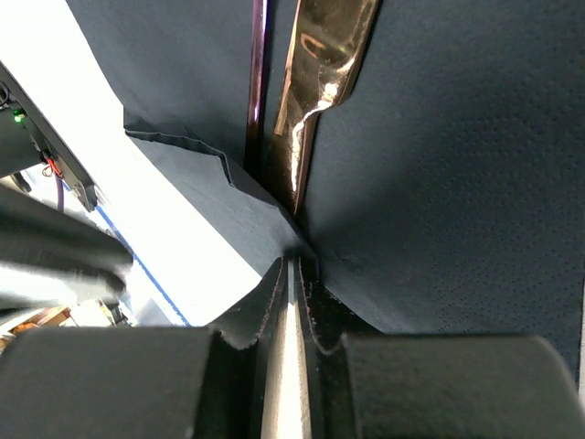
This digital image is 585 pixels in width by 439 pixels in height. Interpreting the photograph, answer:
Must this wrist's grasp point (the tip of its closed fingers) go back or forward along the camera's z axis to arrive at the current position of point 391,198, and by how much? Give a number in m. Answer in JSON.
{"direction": "back", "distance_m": 0.046}

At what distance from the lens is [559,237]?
76 mm

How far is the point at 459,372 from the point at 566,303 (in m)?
0.074

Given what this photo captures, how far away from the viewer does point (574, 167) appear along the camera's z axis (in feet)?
0.220

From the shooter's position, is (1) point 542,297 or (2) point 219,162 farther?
(2) point 219,162

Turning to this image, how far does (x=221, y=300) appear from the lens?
0.870 ft

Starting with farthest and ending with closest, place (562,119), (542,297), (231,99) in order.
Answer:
(231,99) > (542,297) > (562,119)

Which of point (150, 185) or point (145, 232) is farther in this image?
point (145, 232)

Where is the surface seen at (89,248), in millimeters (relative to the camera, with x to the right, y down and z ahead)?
(-58, 8, 101)

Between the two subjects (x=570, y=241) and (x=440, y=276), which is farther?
(x=440, y=276)

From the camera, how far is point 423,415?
0.028 metres

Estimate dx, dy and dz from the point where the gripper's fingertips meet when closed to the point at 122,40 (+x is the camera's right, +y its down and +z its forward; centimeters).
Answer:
(-7.8, -10.2, 1.7)

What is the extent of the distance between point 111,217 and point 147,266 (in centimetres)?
6.4

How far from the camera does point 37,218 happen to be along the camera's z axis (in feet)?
0.317

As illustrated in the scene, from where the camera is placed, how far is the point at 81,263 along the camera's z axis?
0.101m

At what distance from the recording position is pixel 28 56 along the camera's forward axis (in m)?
0.283

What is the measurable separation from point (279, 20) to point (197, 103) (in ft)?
0.209

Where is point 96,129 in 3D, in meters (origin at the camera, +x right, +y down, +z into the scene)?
(-0.148, -0.069, 0.267)

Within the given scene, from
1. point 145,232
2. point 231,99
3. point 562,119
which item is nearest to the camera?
point 562,119

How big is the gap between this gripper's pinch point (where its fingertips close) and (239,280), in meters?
0.082

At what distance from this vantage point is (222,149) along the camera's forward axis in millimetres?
154

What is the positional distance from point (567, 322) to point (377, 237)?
5.3cm

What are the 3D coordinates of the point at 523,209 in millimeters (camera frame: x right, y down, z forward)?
(52, -2, 79)

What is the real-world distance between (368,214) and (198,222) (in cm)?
13.6

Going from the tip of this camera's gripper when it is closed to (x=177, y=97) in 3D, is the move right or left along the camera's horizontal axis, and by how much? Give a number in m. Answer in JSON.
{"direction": "left", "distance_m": 0.050}

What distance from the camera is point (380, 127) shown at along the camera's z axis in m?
0.093
